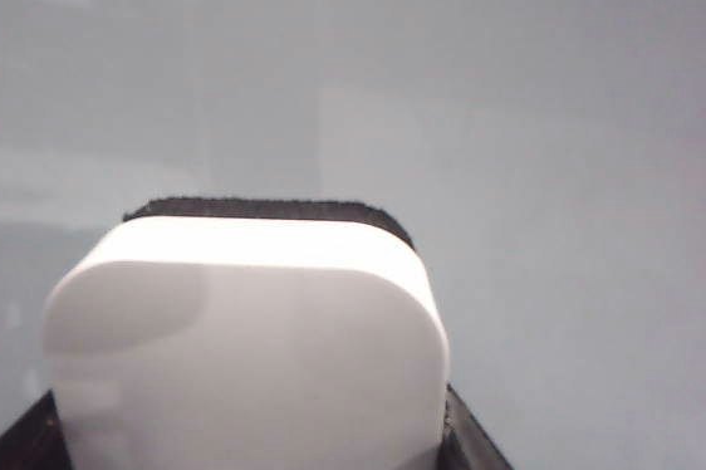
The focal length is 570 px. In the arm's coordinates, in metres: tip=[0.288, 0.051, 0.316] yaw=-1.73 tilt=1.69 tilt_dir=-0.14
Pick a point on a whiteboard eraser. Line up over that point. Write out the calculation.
Whiteboard eraser: at (248, 355)
Going straight down, the gripper lands at: (257, 399)
Offset right in the image ≈ -0.003 m
Offset up in the image ≈ -0.006 m (as if seen from straight overhead; perspective puts the point's pixel above the landing spot)
Image right, in the arm's axes = (cos(yaw), sin(yaw)) = (cos(-1.73), sin(-1.73)) = (-0.159, -0.987)
Image up, in the arm's axes = (-sin(yaw), cos(yaw)) = (0.987, -0.159)
Move = offset right * image right + offset up * image up = -0.003 * (-0.159, -0.987) + (-0.006) * (0.987, -0.159) = (-0.005, 0.004) m
New position = tip + move = (0.288, 0.051) + (-0.005, 0.004) = (0.283, 0.055) m
Length of the move = sqrt((-0.005)^2 + 0.004^2) = 0.006 m
Lined up before moving (within 0.02 m)? 0.006 < 0.02, so yes
